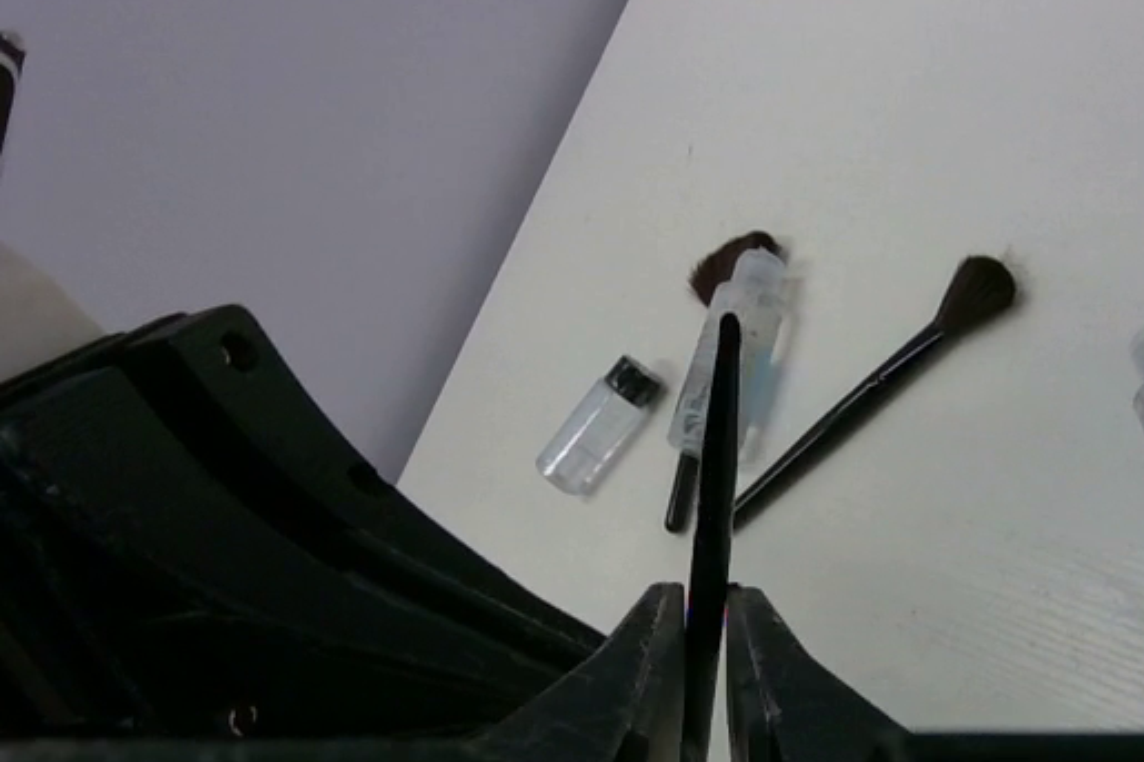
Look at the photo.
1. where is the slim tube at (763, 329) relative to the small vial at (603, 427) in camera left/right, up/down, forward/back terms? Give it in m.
right 0.093 m, up 0.049 m and back 0.059 m
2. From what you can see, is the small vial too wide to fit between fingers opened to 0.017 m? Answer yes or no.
yes
